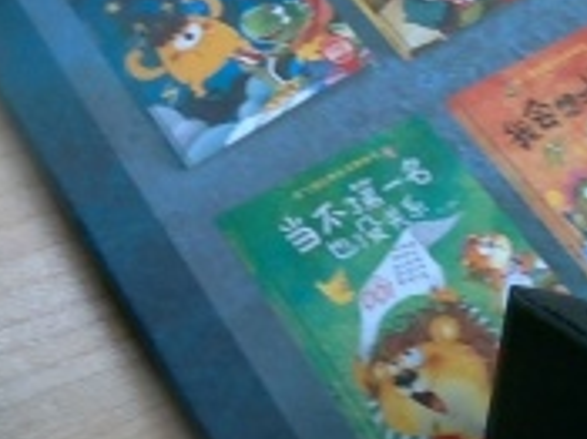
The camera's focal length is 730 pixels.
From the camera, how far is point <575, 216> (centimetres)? ~12.7cm
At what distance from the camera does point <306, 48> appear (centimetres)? ~13.3cm
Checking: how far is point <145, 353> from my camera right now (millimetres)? ~110mm
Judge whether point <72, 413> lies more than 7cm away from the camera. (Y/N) Y
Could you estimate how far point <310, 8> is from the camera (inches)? ~5.4in
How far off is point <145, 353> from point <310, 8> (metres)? ~0.069m
